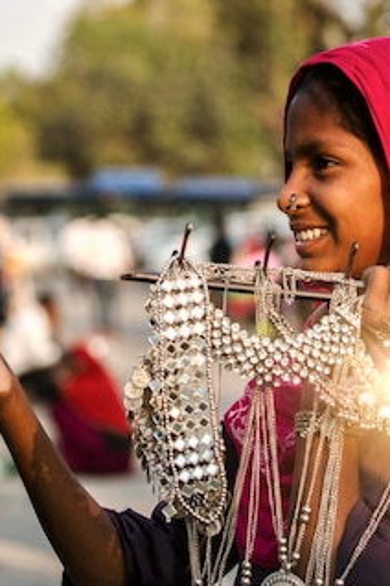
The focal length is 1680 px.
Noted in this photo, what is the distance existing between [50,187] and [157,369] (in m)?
77.0

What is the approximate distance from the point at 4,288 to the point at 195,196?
124ft

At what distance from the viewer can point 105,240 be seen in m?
22.3

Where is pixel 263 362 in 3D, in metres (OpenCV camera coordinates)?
(0.08, 0.08, 2.05)

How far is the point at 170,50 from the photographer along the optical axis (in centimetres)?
7961

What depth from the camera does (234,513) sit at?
2.11m

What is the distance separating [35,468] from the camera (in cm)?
203

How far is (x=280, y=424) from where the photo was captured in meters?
2.18

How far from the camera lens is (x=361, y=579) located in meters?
2.03

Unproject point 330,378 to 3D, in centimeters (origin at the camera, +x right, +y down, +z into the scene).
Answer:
(17, 11, 206)

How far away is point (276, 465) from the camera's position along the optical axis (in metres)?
2.12

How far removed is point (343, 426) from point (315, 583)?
20 cm

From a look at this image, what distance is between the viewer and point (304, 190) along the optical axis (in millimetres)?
2173

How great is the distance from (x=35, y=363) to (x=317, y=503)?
9.47m

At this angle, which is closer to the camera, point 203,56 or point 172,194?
point 172,194

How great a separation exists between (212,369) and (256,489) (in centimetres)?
17

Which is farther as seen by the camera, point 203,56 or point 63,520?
point 203,56

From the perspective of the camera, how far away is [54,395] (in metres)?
10.2

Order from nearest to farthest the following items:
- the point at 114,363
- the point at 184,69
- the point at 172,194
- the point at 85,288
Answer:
the point at 114,363, the point at 85,288, the point at 172,194, the point at 184,69

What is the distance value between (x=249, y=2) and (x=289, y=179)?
26670 millimetres

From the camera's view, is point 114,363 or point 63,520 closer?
point 63,520

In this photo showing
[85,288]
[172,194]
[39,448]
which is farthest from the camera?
[172,194]

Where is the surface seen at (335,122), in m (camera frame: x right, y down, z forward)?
(0.18, -0.22, 2.19)
